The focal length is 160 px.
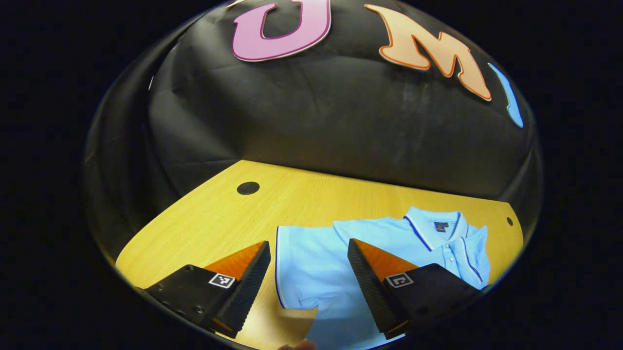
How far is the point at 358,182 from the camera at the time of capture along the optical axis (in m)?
0.347

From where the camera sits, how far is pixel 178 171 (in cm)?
41.8

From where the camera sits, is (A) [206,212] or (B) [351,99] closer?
(A) [206,212]

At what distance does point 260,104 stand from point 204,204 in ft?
0.894

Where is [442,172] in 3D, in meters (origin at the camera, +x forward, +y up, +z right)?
(0.281, 0.012, 0.321)

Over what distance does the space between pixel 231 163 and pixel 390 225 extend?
456 mm

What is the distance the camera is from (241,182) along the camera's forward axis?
323 millimetres

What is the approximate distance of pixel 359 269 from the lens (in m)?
0.099

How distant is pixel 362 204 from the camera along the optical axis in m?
0.276

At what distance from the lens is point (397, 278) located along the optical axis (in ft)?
0.205

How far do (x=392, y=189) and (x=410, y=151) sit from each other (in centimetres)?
10.8

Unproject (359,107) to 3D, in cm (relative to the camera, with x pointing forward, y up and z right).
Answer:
(26.9, 15.5, 9.5)

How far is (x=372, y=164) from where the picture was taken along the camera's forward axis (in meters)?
0.338

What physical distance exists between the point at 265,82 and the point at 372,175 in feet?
1.142

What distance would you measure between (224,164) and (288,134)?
246 mm

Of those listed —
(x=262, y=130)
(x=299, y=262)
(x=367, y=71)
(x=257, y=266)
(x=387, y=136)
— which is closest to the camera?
(x=257, y=266)

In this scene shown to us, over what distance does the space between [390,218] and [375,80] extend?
0.291 metres

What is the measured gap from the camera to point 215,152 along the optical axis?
41.4 cm

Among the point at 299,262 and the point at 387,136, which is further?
the point at 387,136

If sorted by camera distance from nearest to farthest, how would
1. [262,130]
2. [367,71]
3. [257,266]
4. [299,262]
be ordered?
1. [257,266]
2. [299,262]
3. [367,71]
4. [262,130]

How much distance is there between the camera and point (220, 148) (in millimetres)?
411

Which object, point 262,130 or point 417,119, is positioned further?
point 262,130

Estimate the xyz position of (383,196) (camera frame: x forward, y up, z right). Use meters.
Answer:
(0.300, -0.046, 0.151)
